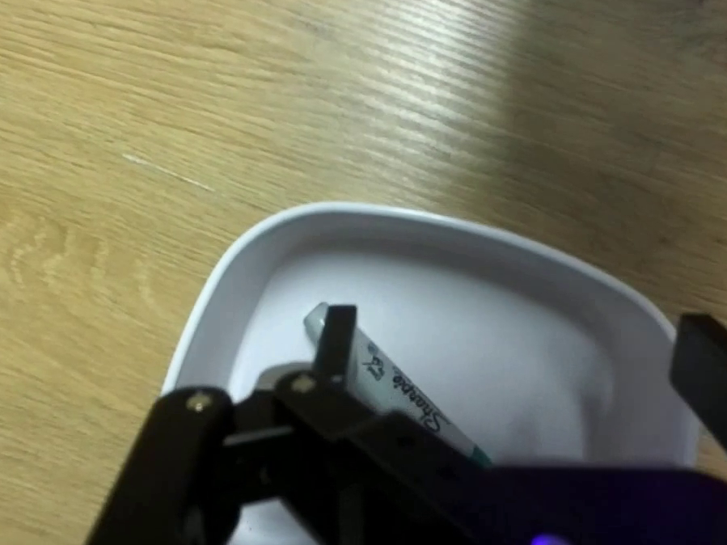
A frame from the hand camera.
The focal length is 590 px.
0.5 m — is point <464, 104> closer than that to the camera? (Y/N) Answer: Y
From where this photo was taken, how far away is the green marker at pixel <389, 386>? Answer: 0.240 m
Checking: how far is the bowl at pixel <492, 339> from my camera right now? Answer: 0.244 m
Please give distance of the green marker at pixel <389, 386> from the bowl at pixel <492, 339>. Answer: 0.047 m
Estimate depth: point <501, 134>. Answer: 0.252 m
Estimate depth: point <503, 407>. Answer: 0.246 m
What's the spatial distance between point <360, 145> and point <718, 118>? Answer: 0.153 m
